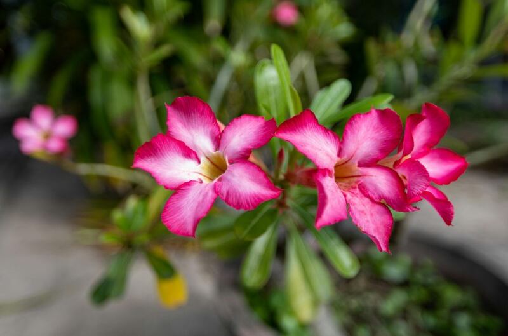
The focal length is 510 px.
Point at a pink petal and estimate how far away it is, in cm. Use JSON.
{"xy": [167, 161], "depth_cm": 25.5}
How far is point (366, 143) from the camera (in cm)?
25.2
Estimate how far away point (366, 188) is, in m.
0.250
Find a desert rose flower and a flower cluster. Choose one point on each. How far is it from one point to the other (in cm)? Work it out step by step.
Desert rose flower: pixel (206, 162), depth ≈ 26.7 cm
Flower cluster: pixel (333, 157), depth ≈ 25.2 cm
Difference in the image plane ≈ 6.4 cm
Depth difference = 26.7 - 25.2 = 1.5 cm
Total distance = sqrt(difference in the image plane^2 + depth difference^2) = sqrt(6.4^2 + 1.5^2) = 6.6 cm
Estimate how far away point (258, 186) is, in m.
0.246
